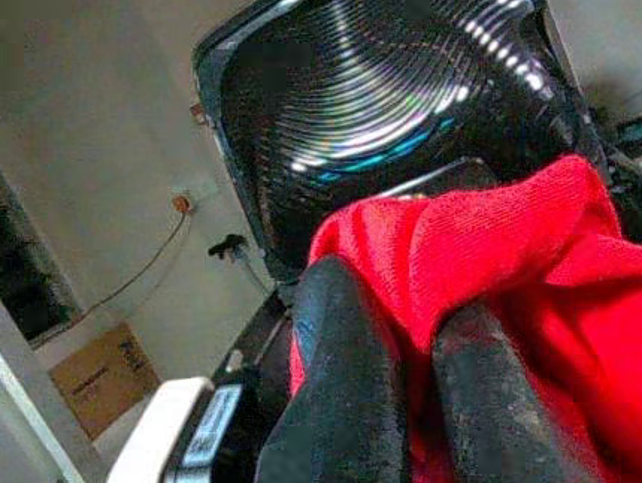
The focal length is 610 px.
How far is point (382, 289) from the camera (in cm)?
8.4
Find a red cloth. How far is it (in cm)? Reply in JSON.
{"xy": [612, 326], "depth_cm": 9.9}
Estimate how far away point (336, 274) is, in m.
0.088
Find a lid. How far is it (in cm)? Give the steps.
Pixel: (396, 62)
Opposite edges: (219, 146), (543, 25)
Size in the image = √((543 − 219)² + (146 − 25)²) = 346 px
True size ≈ 45.7 cm
Depth = focal length × true size ÷ size in the image = 610 × 45.7 ÷ 346 = 80.6 cm
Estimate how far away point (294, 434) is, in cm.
6.4
